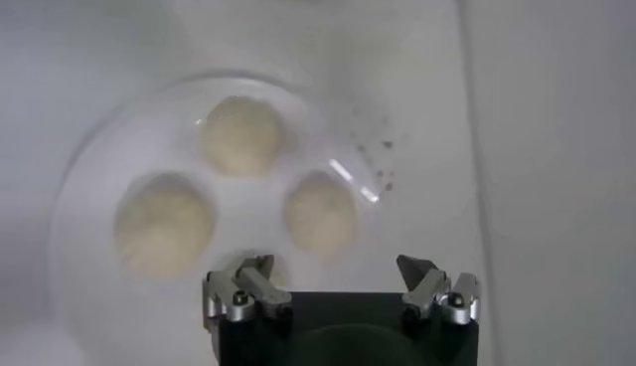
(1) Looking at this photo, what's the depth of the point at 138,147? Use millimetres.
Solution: 304mm
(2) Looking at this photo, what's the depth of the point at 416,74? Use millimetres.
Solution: 424mm
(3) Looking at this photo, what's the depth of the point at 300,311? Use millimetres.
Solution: 150mm
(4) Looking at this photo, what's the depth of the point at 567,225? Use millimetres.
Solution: 362mm
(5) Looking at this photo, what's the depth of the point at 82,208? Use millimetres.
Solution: 290mm
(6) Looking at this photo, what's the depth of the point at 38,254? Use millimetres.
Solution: 283mm
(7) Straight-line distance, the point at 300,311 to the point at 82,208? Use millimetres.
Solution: 251mm
